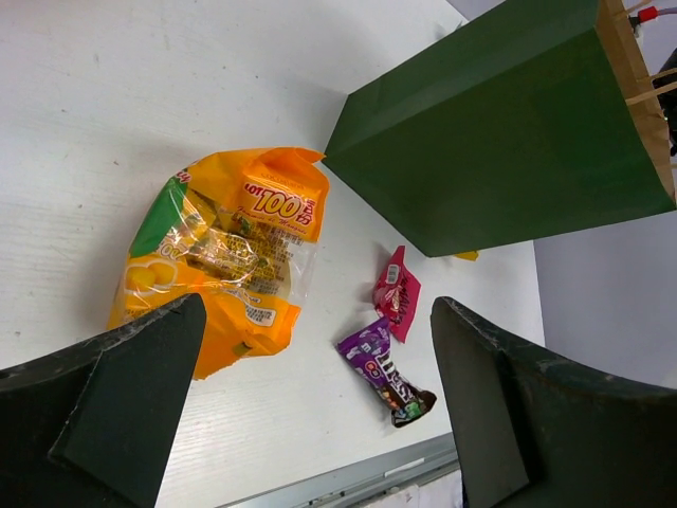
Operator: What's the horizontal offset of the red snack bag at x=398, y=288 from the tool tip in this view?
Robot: Right by 86 mm
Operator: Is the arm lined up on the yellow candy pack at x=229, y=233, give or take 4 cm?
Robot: Nope
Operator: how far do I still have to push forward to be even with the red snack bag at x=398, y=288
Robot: Roughly 210 mm
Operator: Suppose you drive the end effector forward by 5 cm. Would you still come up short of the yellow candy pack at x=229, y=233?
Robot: Yep
